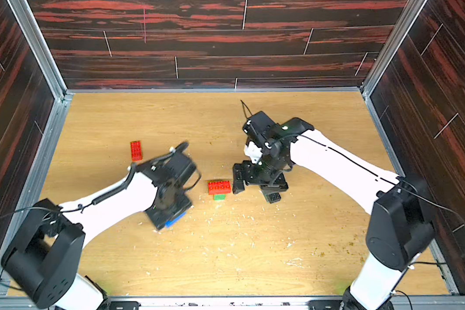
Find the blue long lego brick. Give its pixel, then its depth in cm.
(169, 223), 85.1 cm
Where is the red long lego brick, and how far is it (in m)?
(218, 187), 0.906 m
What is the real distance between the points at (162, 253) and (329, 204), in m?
0.50
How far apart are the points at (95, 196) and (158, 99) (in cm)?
71.4
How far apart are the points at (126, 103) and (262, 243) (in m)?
0.68
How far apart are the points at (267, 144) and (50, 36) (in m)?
0.84
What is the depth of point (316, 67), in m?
1.18
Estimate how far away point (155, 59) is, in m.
1.13
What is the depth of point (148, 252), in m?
0.85
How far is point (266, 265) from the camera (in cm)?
83.6
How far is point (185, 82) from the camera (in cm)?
123.4
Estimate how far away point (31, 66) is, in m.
1.09
